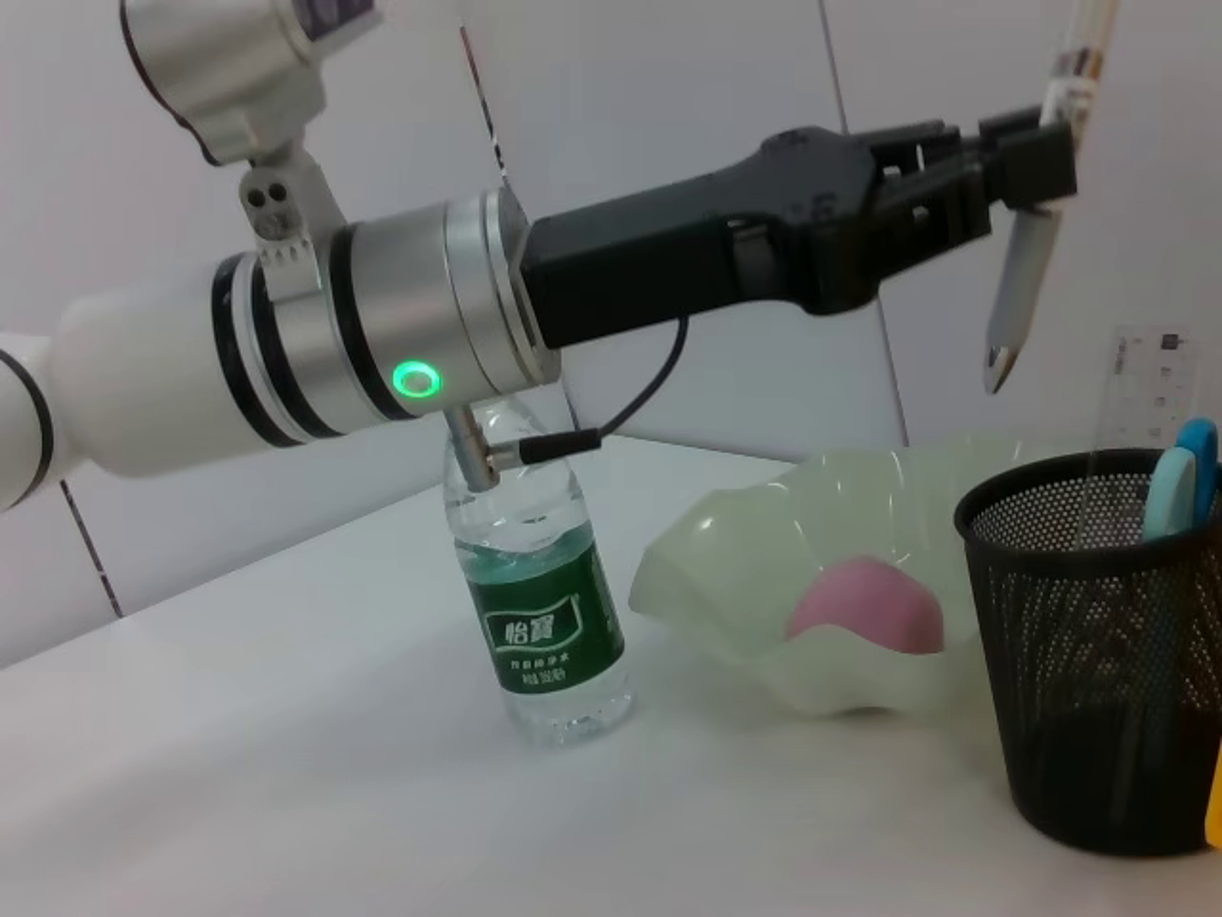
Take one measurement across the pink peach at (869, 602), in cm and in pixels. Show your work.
True size ≈ 5.6 cm
Endpoints: (804, 594), (942, 613)
Size in pixels = √((942 − 804)² + (613 − 594)²) = 139 px
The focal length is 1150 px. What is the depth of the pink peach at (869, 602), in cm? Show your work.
Depth = focal length × true size / size in pixels = 1150 × 5.6 / 139 = 46.3 cm
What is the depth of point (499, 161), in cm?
95.9
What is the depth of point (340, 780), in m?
0.53
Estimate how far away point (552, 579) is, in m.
0.48
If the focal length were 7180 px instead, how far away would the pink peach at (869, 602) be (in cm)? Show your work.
Depth = focal length × true size / size in pixels = 7180 × 5.6 / 139 = 289.3 cm
